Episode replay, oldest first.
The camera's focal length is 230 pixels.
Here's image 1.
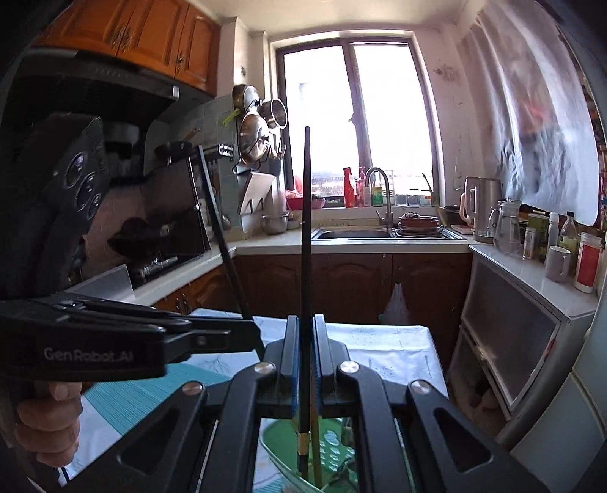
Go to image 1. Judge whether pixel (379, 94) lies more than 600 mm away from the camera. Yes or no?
Yes
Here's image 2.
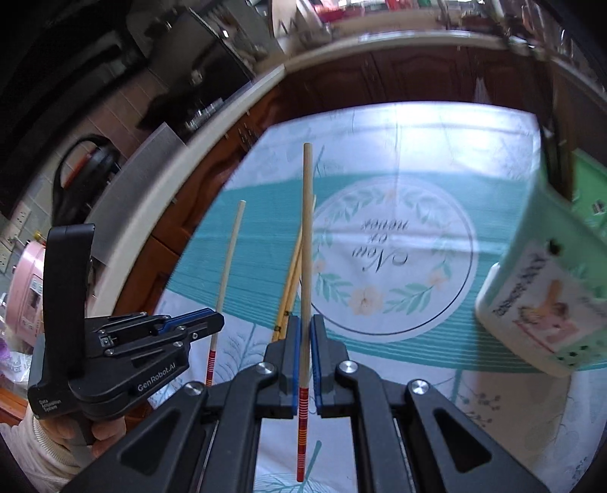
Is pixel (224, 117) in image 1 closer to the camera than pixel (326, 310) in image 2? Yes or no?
No
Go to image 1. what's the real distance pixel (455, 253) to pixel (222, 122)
Around 1295 mm
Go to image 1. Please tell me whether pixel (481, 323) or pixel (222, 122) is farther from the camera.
Pixel (222, 122)
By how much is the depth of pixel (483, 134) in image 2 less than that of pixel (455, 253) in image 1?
578 mm
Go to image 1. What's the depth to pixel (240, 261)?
Around 1048 mm
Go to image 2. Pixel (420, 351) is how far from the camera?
Around 158 mm
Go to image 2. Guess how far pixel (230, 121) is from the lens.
Around 527 mm
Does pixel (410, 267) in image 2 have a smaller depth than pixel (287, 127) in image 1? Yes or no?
Yes
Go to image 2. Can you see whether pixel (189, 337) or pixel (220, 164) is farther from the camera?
Pixel (220, 164)
